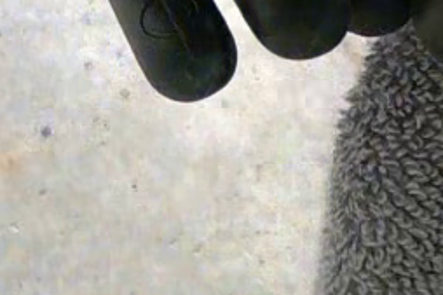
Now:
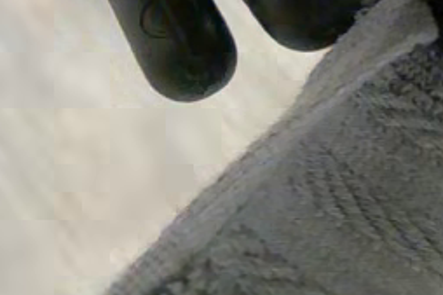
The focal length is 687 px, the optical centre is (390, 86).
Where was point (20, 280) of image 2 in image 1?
out of view
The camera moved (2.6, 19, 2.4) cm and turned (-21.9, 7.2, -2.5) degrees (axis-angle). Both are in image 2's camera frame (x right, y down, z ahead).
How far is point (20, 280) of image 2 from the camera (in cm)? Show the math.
Match in image 1: out of view, so can't triangulate
Depth by eye: about 44.8 cm
